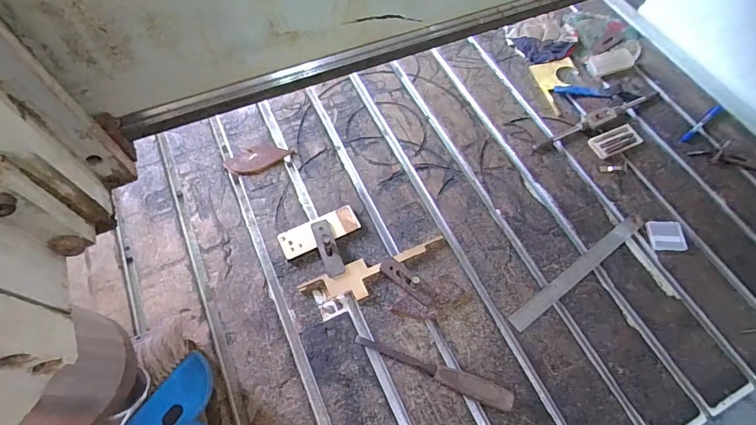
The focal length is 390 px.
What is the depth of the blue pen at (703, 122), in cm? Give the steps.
Edge pixels: (681, 141), (721, 106)
Actual size parallel to the image plane ≈ 11.0 cm
Size in pixels = √((721 − 681)² + (141 − 106)²) = 53 px
Depth = focal length × actual size / size in pixels = 390 × 11.0 / 53 = 80.9 cm
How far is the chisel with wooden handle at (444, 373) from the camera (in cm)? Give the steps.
Edge pixels: (357, 335), (512, 406)
Actual size parallel to the image plane ≈ 24.5 cm
Size in pixels = √((512 − 357)² + (406 − 335)²) = 170 px
Depth = focal length × actual size / size in pixels = 390 × 24.5 / 170 = 56.2 cm
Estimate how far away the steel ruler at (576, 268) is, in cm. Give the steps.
Edge pixels: (513, 326), (640, 218)
Actual size parallel to the image plane ≈ 27.8 cm
Size in pixels = √((640 − 513)² + (326 − 218)²) = 167 px
Depth = focal length × actual size / size in pixels = 390 × 27.8 / 167 = 64.9 cm
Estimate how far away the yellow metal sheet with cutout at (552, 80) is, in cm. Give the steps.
Edge pixels: (531, 65), (559, 116)
Actual size parallel to the image plane ≈ 12.6 cm
Size in pixels = √((559 − 531)² + (116 − 65)²) = 58 px
Depth = focal length × actual size / size in pixels = 390 × 12.6 / 58 = 84.7 cm
